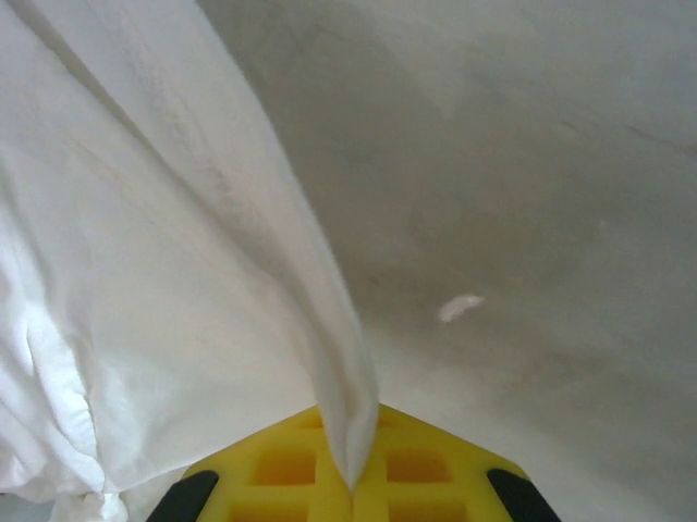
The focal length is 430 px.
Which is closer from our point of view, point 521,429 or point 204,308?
point 521,429

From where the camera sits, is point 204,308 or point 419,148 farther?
point 204,308

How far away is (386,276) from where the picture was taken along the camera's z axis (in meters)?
0.097

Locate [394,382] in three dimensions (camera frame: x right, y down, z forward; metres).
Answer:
(0.014, 0.033, 0.118)

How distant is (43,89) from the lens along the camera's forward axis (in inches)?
4.48

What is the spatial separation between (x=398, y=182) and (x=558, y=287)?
0.036 meters

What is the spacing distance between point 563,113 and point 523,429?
0.257 feet

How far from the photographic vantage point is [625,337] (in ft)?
0.265

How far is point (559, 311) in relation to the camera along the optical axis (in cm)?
8.4

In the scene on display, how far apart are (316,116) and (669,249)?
6.5 centimetres

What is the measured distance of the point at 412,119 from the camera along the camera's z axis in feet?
0.243

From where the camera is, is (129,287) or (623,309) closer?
(623,309)

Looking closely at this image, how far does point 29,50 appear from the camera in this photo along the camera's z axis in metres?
0.107

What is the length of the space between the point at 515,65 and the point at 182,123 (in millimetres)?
71

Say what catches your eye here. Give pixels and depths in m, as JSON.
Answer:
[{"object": "shirt", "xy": [163, 283], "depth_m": 0.136}]

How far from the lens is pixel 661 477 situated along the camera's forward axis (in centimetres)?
9.7

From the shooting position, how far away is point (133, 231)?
5.08 inches

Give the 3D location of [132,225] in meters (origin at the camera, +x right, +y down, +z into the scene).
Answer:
(-0.063, -0.011, 0.128)
